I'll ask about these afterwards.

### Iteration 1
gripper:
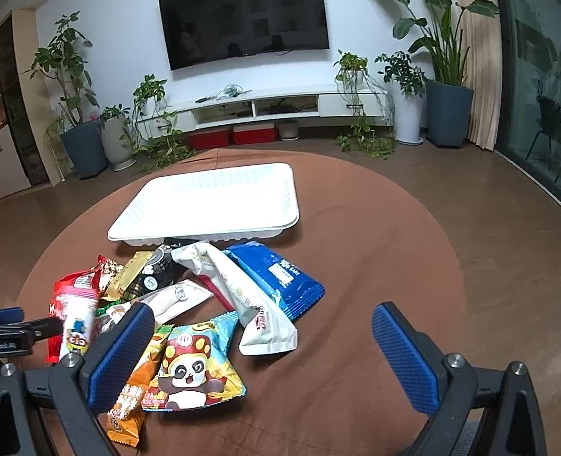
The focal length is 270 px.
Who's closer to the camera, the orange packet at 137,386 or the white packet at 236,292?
The orange packet

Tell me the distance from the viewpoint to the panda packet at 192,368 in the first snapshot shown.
17.2 cm

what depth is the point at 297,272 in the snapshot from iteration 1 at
26.2 cm


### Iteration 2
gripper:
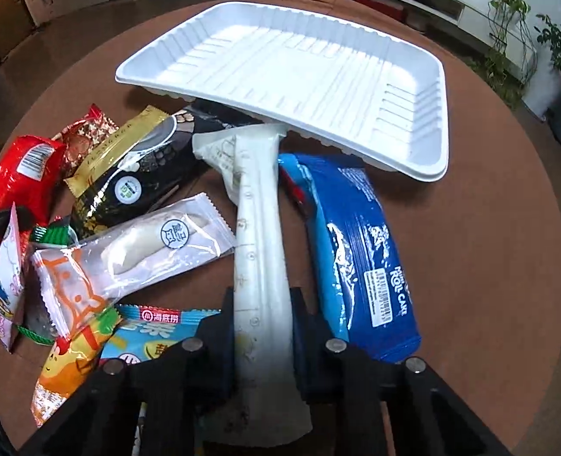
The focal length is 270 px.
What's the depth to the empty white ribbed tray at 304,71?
21.8 cm


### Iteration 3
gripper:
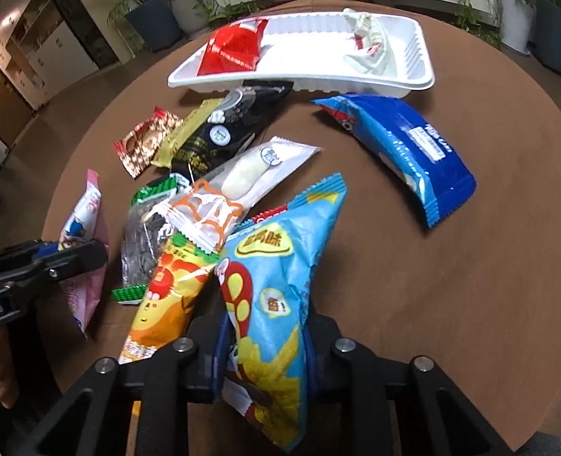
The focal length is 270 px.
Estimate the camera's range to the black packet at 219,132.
17.5 cm

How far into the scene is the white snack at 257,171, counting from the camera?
16.9 cm

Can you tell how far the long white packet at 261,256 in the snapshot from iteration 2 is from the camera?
10.5 cm

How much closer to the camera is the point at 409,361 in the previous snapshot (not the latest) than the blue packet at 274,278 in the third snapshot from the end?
18.9 cm


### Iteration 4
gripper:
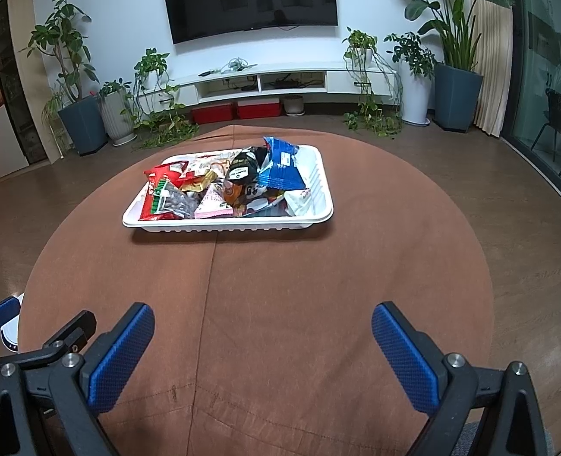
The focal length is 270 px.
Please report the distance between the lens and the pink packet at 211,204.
32.2 cm

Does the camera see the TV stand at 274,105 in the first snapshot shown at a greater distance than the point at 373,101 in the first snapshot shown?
Yes

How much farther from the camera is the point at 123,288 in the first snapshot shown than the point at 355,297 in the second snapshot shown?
14.9 cm

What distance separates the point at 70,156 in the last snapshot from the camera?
211.3 cm

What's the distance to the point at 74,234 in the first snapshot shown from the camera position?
40.7 cm

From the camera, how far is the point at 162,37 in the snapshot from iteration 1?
166.5 cm

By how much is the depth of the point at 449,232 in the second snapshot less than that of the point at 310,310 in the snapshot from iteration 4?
8.6 cm

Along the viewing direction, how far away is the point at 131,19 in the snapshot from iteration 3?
154.3 cm

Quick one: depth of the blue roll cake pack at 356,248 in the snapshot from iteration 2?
11.7 cm

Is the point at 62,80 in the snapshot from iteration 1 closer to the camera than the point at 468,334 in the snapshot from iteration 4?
No

